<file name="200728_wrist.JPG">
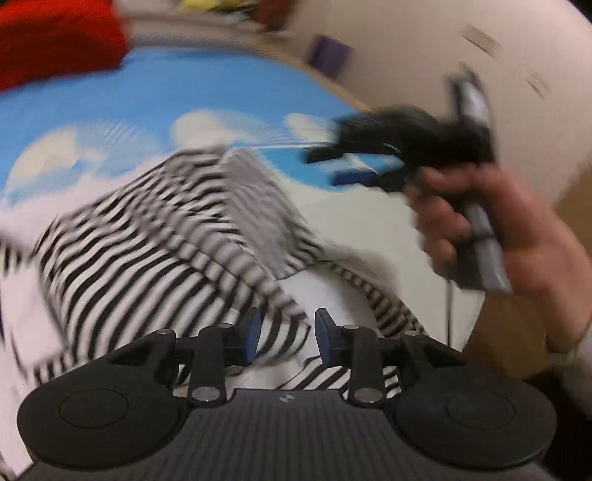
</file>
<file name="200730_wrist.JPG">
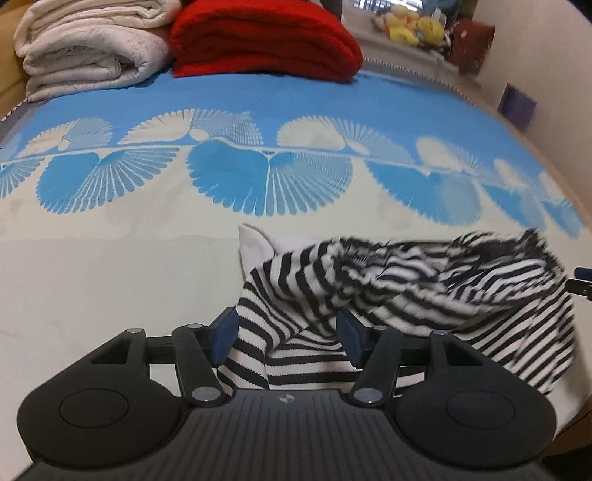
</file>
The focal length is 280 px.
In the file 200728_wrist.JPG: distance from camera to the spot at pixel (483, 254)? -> 15.8 cm
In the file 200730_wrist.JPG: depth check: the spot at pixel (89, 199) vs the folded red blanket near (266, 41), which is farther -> the folded red blanket near (266, 41)
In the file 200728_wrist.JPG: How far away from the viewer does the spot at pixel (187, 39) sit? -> 90.2 cm
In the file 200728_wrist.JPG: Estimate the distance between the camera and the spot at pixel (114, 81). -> 50.3 cm
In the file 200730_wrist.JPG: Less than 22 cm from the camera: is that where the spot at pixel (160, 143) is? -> no
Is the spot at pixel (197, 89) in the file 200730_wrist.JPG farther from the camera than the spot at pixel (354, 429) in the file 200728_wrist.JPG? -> yes
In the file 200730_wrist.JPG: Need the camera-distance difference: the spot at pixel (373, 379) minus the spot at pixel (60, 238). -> -20.4 cm
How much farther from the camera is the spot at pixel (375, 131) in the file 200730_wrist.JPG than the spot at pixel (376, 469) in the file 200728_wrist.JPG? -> 52.6 cm
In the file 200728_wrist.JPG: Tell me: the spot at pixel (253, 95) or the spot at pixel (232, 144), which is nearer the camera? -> the spot at pixel (232, 144)
